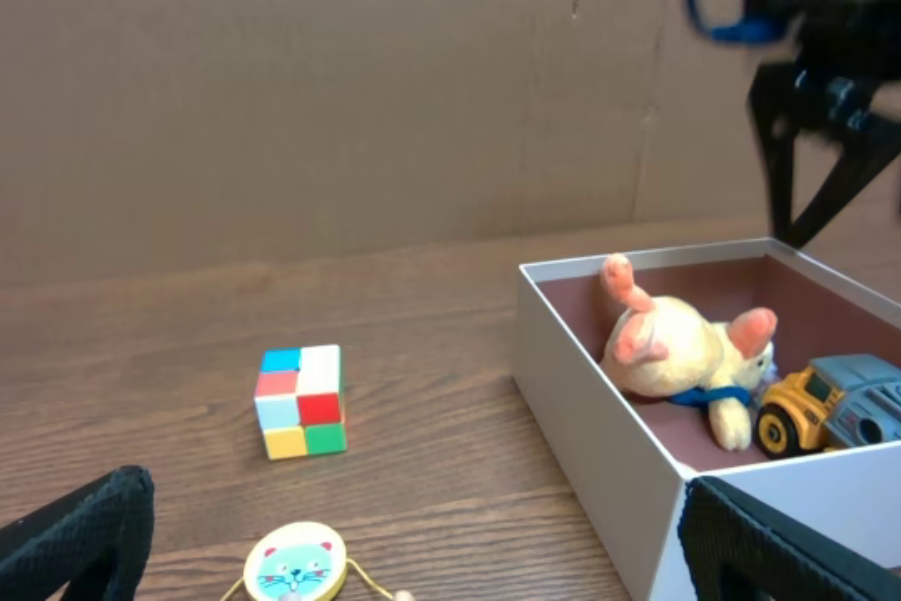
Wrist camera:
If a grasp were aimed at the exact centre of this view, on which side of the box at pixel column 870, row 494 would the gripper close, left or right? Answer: Left.
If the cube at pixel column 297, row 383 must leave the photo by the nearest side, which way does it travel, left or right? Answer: Left.
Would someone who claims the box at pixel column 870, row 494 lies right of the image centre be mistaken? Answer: No.
